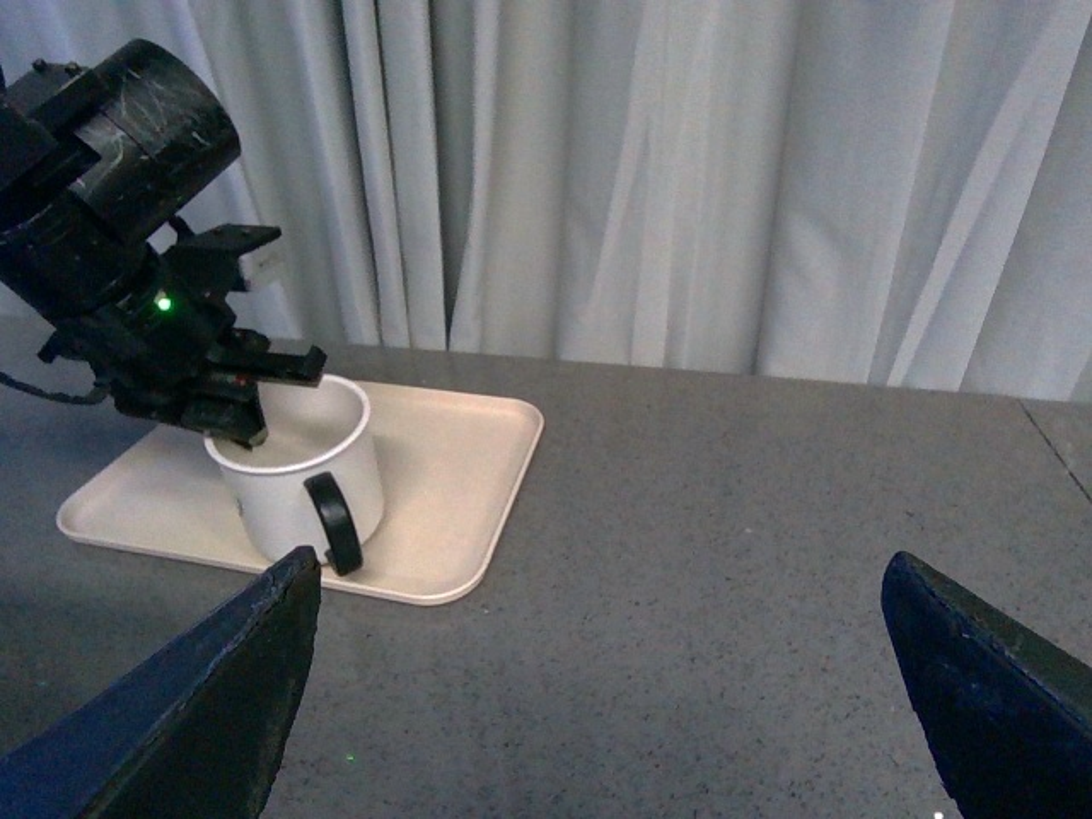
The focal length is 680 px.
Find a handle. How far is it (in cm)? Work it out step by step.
Location: (325, 490)
Edge pixels: (319, 473), (350, 571)
Size in the image = sqrt((350 - 319)**2 + (571 - 473)**2) = 103 px
True size ~ 6.2 cm
Distance from the camera = focal length * true size / size in the image = 680 * 6.2 / 103 = 40.9 cm
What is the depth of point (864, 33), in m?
0.446
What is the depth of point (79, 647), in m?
0.380
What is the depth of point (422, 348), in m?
0.693
